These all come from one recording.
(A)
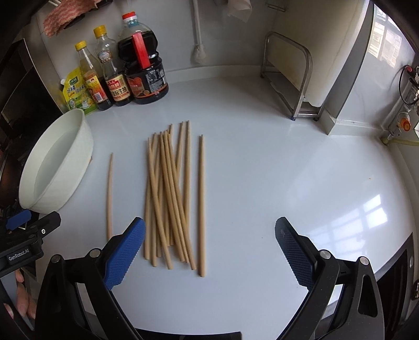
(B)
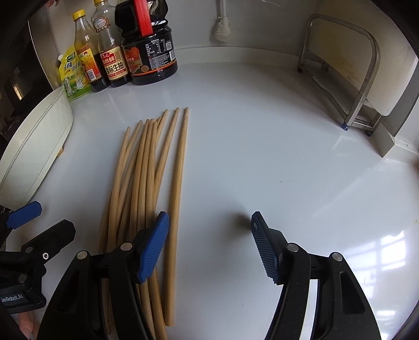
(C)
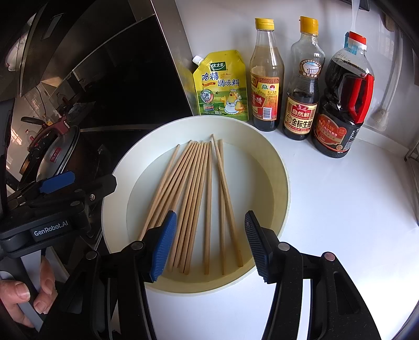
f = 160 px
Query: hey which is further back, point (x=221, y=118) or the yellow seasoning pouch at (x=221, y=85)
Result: the yellow seasoning pouch at (x=221, y=85)
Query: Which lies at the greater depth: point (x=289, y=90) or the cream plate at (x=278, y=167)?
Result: point (x=289, y=90)
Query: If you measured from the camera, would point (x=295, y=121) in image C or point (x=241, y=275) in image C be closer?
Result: point (x=241, y=275) in image C
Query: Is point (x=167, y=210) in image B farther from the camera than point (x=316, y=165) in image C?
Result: no
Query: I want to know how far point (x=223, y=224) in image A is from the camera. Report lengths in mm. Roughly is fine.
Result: around 221 mm
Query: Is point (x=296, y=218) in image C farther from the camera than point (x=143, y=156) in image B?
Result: yes
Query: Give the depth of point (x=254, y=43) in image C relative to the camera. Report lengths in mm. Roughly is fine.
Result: around 233 mm
